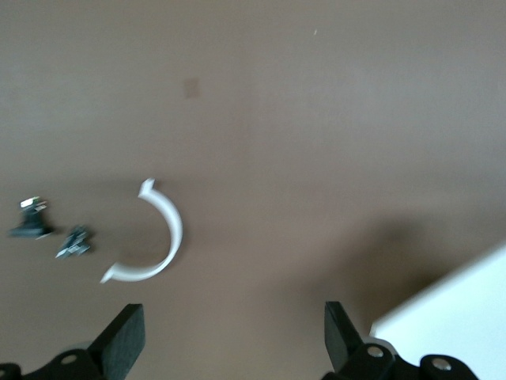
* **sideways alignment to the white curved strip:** Left: 22.8 centimetres
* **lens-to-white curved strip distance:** 53.6 centimetres
